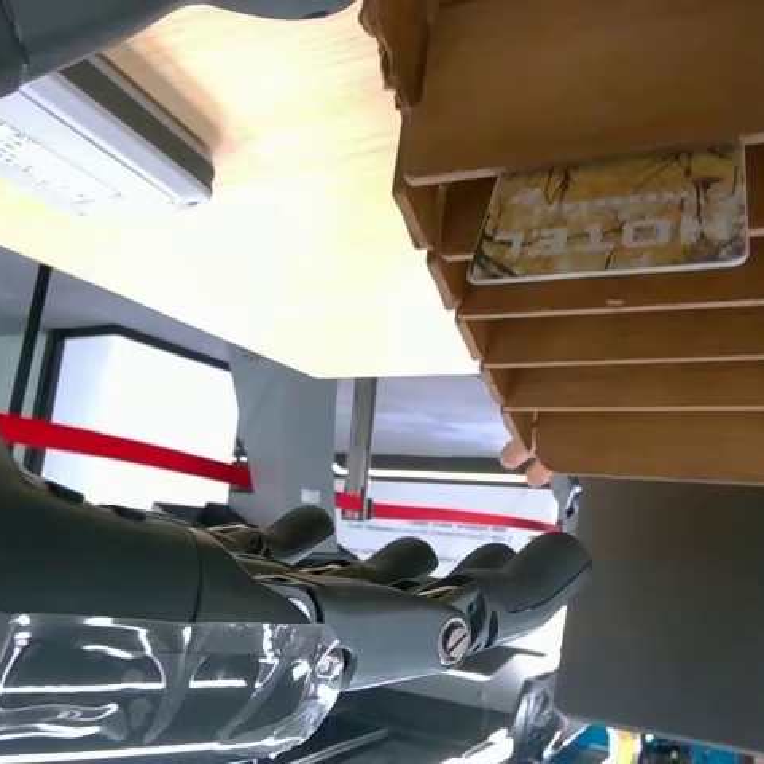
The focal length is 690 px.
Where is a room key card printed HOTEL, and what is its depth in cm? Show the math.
Pixel: (616, 215)
Edge pixels: (482, 223), (747, 205)
Apparent span = √((747 - 482)² + (223 - 205)²) = 266 px
Physical span ≈ 5.3 cm
Depth = focal length · physical span / apparent span = 690 · 5.3 / 266 = 13.7 cm
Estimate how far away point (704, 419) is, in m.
0.238
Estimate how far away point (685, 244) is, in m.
0.129
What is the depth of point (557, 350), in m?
0.215
